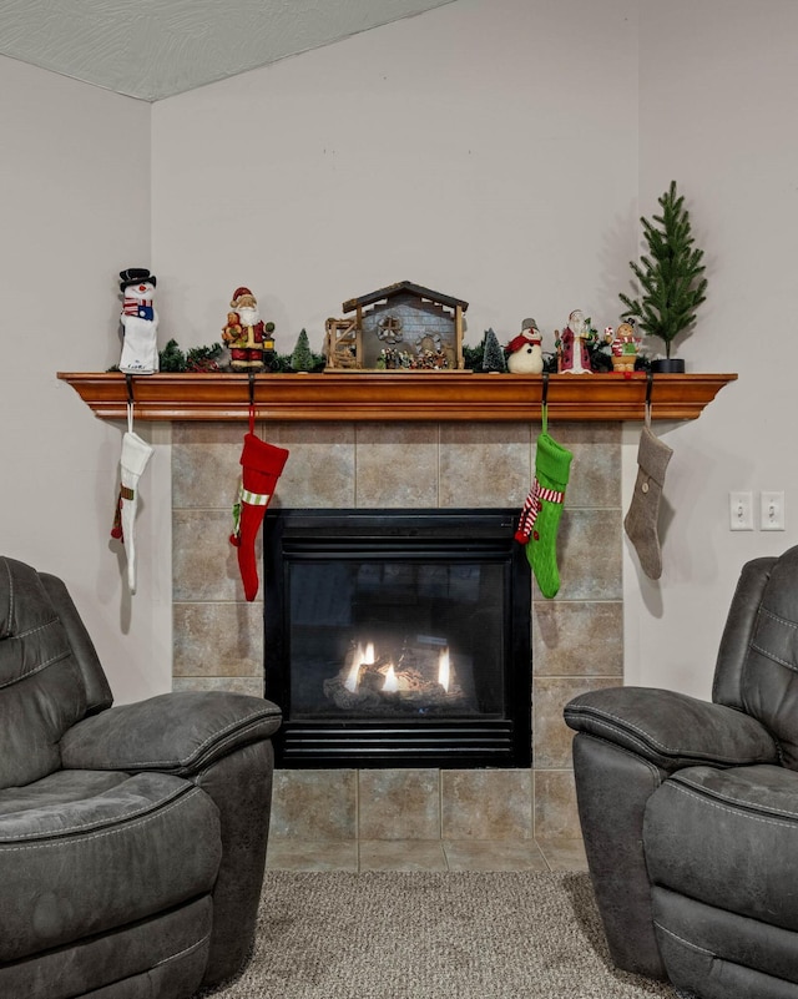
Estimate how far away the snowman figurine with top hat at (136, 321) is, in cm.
264.8
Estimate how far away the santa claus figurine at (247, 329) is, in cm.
267.6
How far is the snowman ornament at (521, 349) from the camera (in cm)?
268.8
